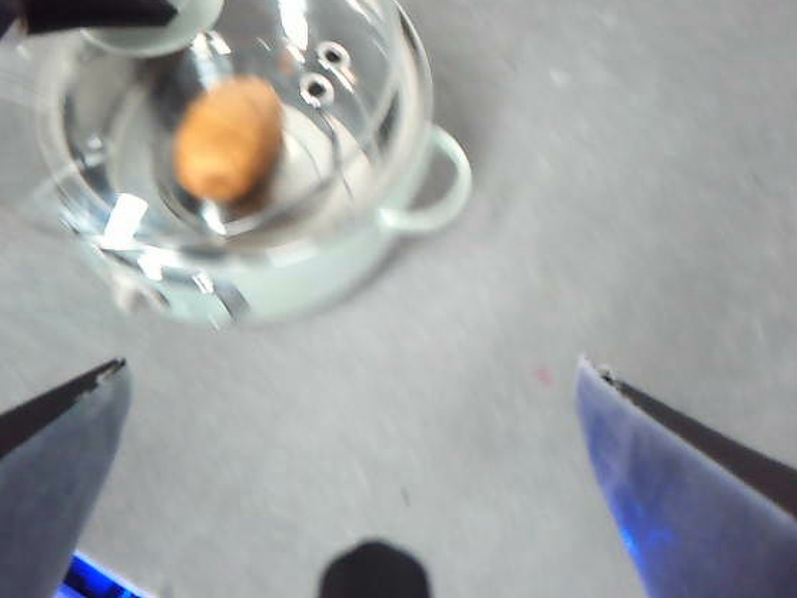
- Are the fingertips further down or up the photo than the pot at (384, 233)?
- Down
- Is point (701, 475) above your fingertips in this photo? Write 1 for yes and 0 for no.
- 0
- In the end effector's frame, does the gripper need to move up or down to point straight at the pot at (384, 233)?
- Down
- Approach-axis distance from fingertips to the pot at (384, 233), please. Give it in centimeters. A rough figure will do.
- 27 cm
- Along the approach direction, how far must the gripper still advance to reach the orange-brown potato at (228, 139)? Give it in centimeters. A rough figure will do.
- 29 cm
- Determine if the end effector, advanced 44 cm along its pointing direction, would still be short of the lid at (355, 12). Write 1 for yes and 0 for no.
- 0
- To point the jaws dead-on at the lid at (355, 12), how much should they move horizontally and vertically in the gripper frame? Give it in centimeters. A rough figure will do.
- Left by 1 cm, up by 7 cm
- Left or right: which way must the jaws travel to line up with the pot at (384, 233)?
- Right
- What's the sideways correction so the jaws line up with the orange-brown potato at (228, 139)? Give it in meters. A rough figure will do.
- Left by 0.09 m
